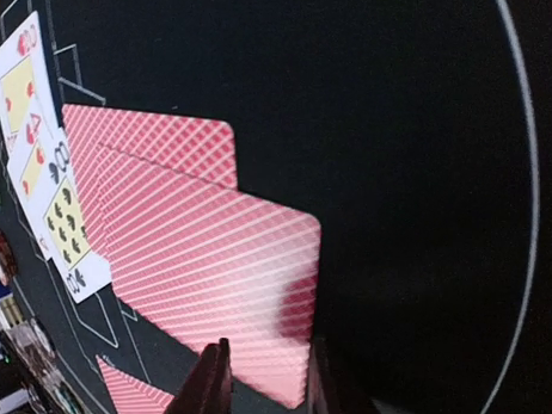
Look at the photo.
<question>gripper has to go right for the card near (215, 261)? Reply YES or NO.</question>
<answer>NO</answer>
